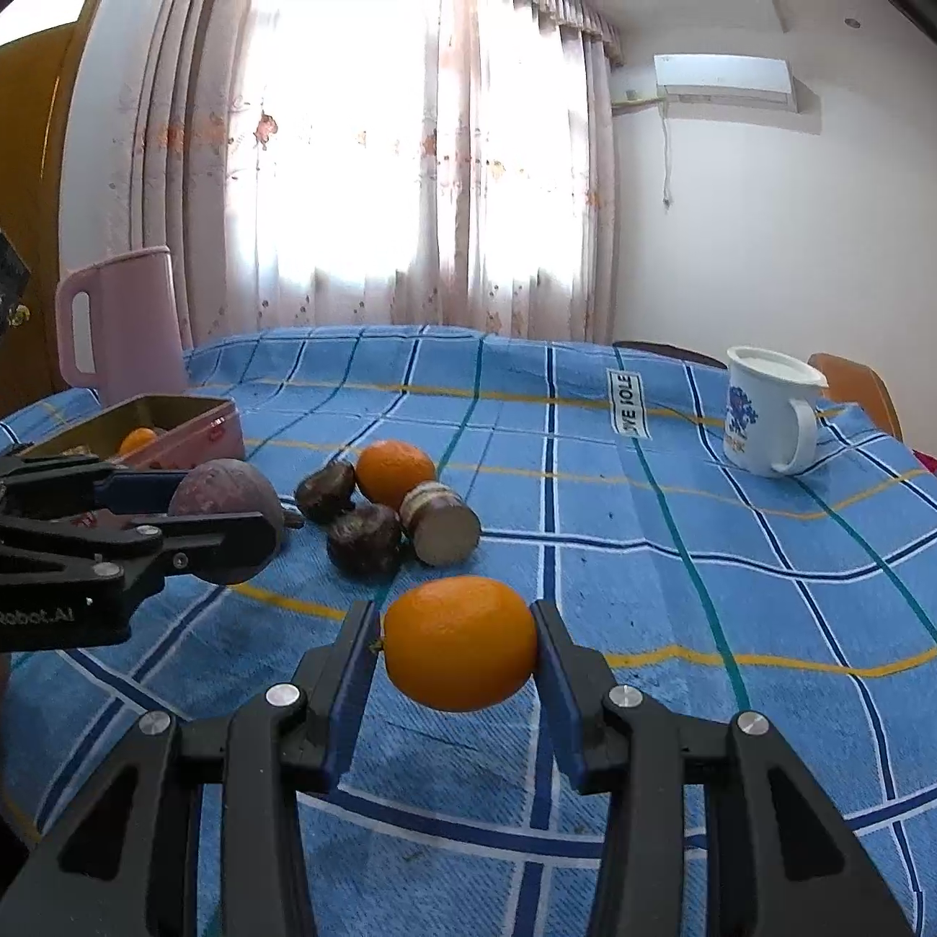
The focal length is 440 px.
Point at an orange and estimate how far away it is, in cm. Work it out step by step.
Pixel: (460, 643)
Endpoints: (385, 655), (536, 633)
Size in pixels = √((536 − 385)² + (655 − 633)²) = 153 px
Actual size ≈ 3.6 cm
Depth = focal length × actual size ÷ size in pixels = 440 × 3.6 ÷ 153 = 10.4 cm
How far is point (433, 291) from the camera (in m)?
1.435
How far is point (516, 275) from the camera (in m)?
1.755
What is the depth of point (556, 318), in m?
2.022
